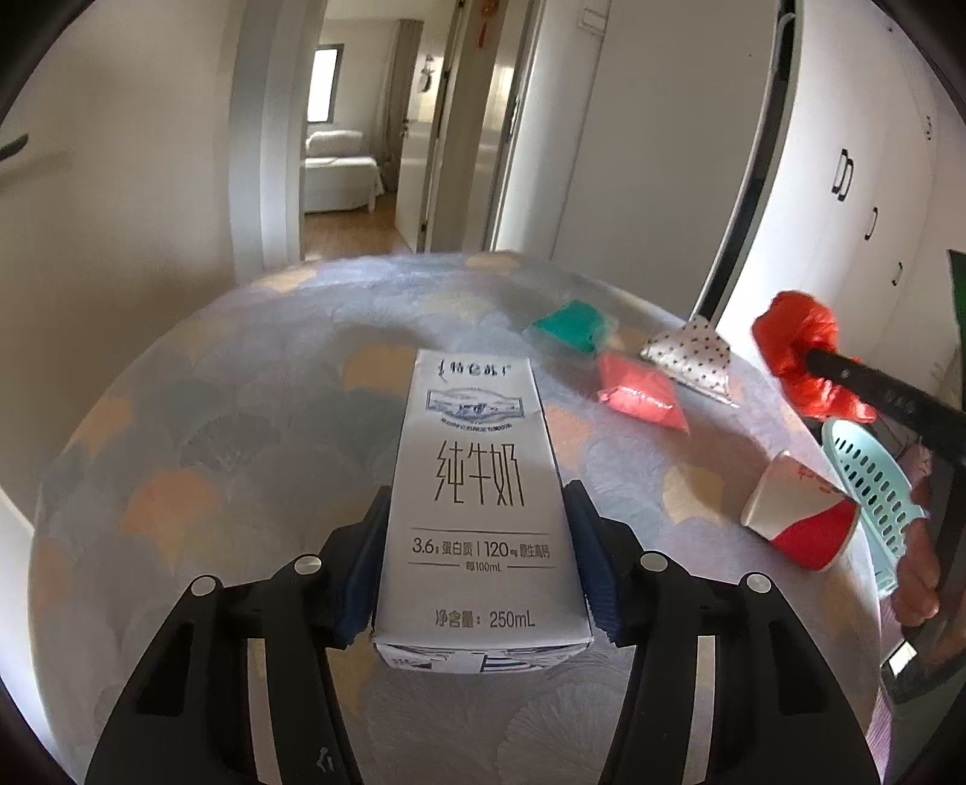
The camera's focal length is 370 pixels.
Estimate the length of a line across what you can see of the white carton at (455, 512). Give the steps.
Actual size ≈ 5.0 cm
Edges: (391, 507), (567, 522)
Size in pixels = √((567 - 391)² + (522 - 507)²) = 177 px
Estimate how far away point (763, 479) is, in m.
0.164
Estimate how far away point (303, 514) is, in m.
0.134
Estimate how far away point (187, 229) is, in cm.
56.5
